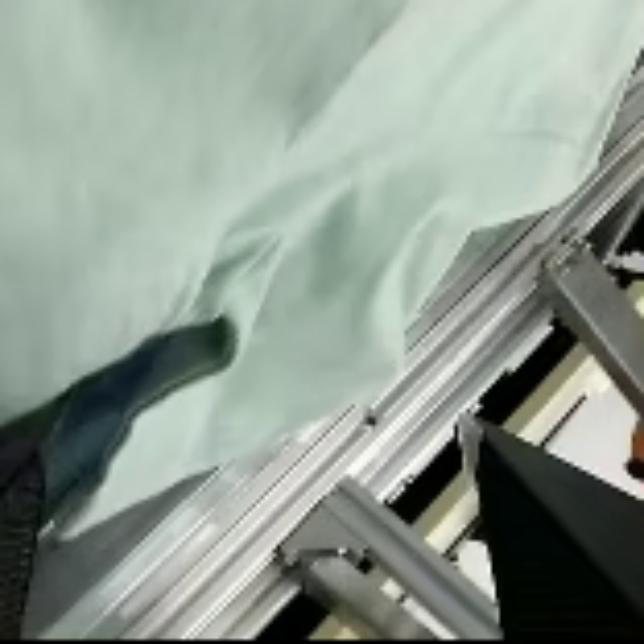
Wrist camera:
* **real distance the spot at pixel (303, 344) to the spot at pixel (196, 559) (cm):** 15.3
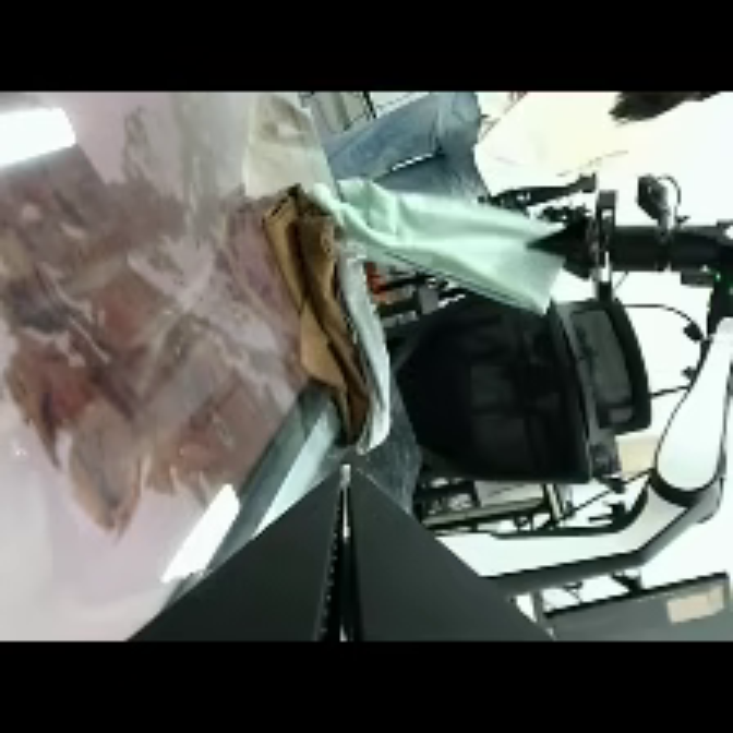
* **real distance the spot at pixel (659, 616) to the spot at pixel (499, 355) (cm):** 65.7
